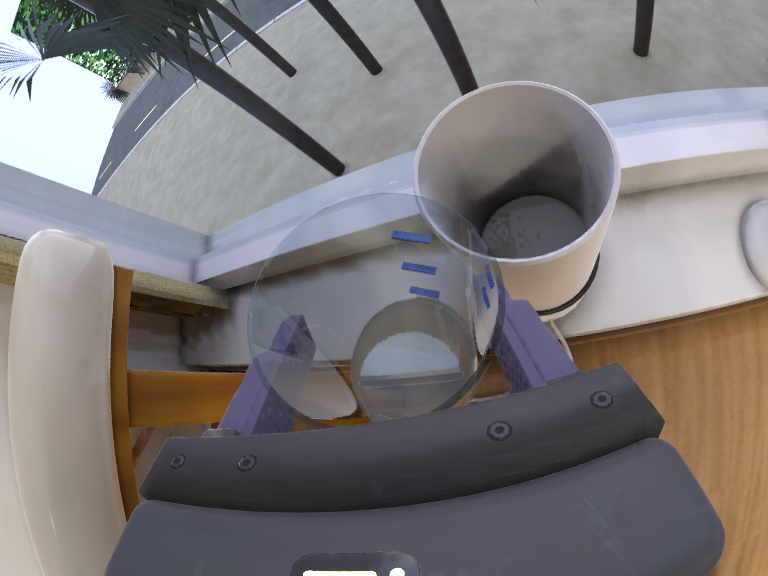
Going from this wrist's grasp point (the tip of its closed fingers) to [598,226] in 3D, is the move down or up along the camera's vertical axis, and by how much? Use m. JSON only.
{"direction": "up", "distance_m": 0.045}

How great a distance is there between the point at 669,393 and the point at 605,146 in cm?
51.8

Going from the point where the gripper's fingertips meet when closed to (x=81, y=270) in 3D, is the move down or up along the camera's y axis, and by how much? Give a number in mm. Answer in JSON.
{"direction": "up", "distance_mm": 21}

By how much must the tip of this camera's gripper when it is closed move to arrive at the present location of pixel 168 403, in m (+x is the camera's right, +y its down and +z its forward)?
(-0.154, 0.069, 0.042)

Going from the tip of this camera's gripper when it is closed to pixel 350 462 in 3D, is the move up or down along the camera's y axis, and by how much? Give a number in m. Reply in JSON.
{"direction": "down", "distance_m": 0.020}

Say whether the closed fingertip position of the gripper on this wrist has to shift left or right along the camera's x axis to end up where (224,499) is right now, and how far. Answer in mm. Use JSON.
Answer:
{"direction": "left", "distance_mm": 34}

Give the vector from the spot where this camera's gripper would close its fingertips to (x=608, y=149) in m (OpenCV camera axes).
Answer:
(0.136, -0.098, 0.013)

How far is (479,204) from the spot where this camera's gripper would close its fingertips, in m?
0.236

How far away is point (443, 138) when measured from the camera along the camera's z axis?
9.23 inches

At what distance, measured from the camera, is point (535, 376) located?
0.080m

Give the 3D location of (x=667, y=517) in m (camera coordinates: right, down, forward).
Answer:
(0.039, 0.032, 0.027)

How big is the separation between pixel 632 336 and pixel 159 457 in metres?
0.645

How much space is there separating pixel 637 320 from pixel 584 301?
83mm

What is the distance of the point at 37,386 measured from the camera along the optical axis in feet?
0.315

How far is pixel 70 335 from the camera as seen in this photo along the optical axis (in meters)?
0.118

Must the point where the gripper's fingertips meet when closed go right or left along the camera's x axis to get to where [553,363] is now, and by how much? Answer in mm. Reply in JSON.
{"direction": "right", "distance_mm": 42}

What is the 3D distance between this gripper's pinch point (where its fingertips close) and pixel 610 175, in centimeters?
16.6

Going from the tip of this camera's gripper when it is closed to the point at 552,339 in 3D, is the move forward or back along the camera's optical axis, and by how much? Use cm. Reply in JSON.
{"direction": "back", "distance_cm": 6.2}

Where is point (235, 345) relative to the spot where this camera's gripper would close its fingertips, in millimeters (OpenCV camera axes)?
(-345, 121, 571)

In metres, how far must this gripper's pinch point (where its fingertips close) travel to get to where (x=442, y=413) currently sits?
0.091
